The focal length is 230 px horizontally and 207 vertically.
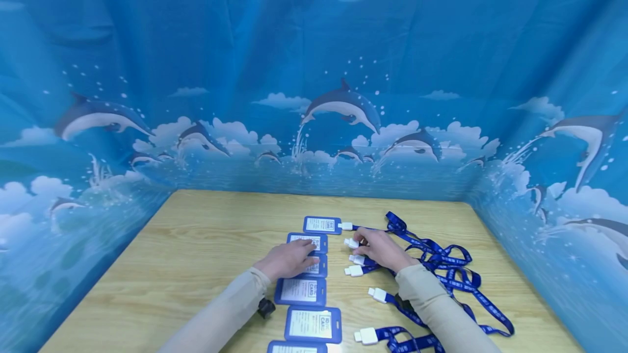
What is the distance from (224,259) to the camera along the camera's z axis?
0.572 metres

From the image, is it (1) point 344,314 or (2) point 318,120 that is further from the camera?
(2) point 318,120

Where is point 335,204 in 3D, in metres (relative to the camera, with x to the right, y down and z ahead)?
(0.067, 0.100, 0.760)

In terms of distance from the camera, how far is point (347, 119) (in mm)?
574

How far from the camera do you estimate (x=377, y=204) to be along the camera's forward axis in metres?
0.778

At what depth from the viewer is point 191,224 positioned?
2.178ft

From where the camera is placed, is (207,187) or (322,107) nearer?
(322,107)

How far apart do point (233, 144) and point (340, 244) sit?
41.7cm

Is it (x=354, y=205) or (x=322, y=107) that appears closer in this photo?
(x=322, y=107)

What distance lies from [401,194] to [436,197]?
0.400 ft

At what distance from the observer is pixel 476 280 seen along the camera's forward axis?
544mm

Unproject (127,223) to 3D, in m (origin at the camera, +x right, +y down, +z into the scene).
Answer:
(-0.505, 0.139, 0.628)

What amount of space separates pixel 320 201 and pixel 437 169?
37.2 cm

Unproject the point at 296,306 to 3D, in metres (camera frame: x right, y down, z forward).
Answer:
(-0.037, 0.300, 0.488)

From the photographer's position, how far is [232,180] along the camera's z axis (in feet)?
2.472

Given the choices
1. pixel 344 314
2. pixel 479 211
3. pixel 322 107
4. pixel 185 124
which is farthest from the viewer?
pixel 479 211

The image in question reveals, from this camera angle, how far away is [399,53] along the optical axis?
0.468 m

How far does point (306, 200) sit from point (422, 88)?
1.567 feet

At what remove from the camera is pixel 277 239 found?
633mm

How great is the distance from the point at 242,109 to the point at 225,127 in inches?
2.89

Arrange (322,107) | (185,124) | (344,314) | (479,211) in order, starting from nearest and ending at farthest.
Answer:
(344,314) < (322,107) < (185,124) < (479,211)

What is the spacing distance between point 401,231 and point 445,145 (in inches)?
11.40

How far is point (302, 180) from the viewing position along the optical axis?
0.733 m
